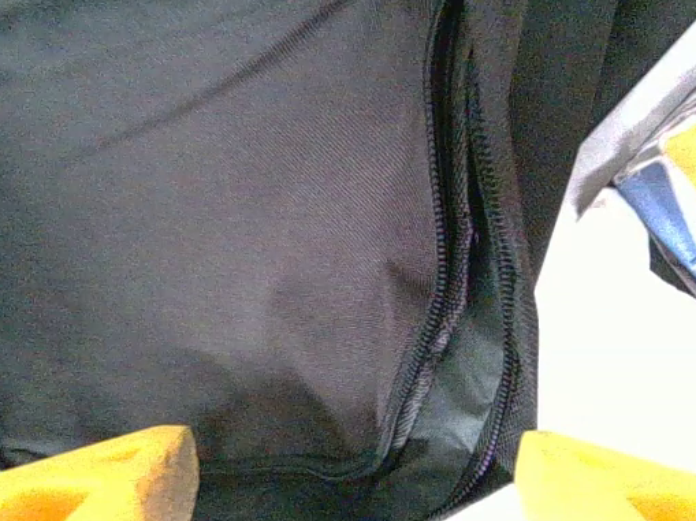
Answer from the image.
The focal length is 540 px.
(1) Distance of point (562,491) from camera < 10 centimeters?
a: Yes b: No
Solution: a: Yes
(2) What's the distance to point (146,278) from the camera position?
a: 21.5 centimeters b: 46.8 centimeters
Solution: a: 21.5 centimeters
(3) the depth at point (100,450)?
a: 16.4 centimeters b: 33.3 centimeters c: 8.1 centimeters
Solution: c: 8.1 centimeters
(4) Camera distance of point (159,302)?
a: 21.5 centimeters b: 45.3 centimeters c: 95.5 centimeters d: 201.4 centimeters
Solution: a: 21.5 centimeters
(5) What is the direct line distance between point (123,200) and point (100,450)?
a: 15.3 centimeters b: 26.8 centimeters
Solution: a: 15.3 centimeters
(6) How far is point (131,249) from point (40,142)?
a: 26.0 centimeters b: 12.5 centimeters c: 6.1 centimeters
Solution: c: 6.1 centimeters
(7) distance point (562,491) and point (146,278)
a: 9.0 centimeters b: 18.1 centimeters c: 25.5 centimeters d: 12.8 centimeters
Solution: b: 18.1 centimeters
